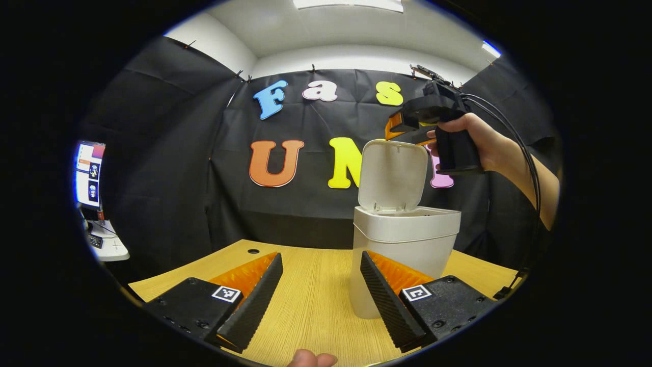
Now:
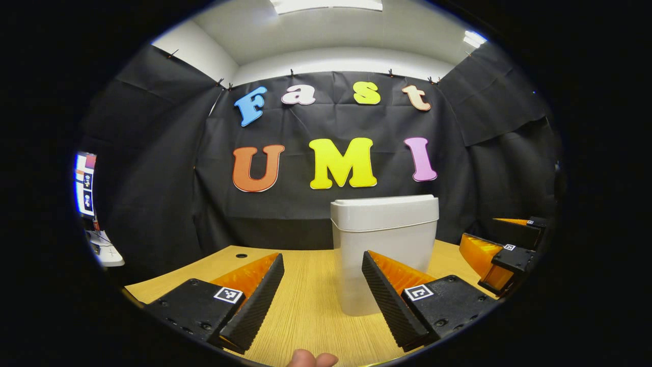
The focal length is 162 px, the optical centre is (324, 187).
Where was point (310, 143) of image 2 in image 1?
[331, 141]
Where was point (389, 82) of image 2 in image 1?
[412, 84]
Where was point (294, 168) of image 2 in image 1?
[313, 165]
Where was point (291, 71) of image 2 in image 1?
[313, 66]
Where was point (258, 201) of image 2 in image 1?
[274, 196]
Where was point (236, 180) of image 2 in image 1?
[252, 174]
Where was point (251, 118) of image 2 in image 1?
[271, 111]
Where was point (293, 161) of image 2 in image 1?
[312, 158]
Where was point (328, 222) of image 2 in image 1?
[346, 224]
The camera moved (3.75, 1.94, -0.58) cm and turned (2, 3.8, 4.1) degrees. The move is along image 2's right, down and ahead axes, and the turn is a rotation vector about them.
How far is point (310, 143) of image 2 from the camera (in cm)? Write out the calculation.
In image 1: (331, 141)
Lens distortion: too large to triangulate
Depth ~ 82.2 cm
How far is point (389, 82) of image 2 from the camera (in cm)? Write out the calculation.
In image 1: (412, 84)
Lens distortion: too large to triangulate
Depth ~ 90.4 cm
